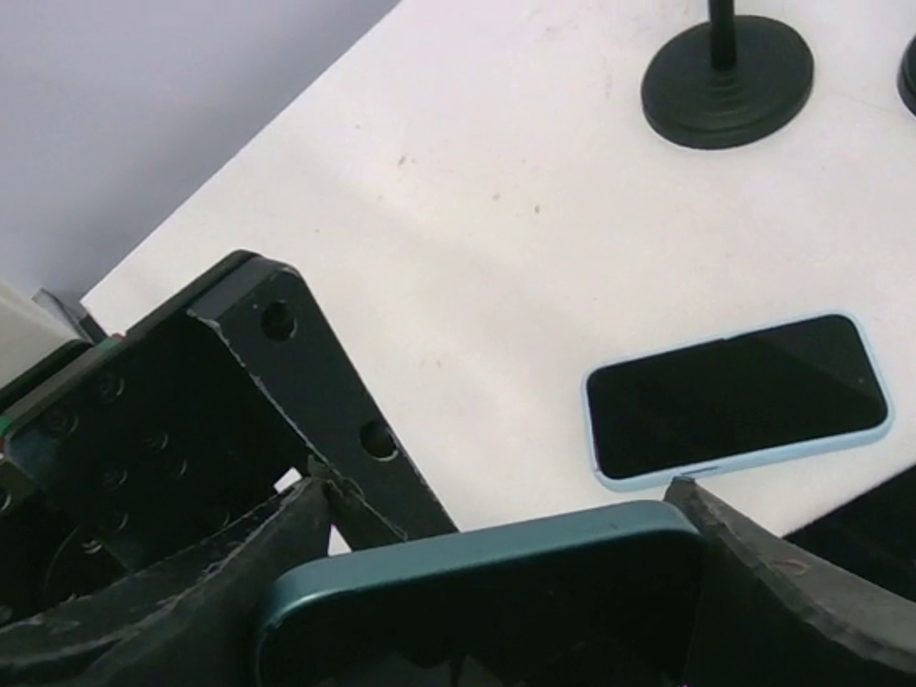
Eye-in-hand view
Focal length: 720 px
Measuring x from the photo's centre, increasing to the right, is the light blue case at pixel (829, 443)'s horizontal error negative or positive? Positive.
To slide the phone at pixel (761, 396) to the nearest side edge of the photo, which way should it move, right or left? Right.
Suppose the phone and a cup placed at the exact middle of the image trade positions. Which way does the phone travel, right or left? Left.
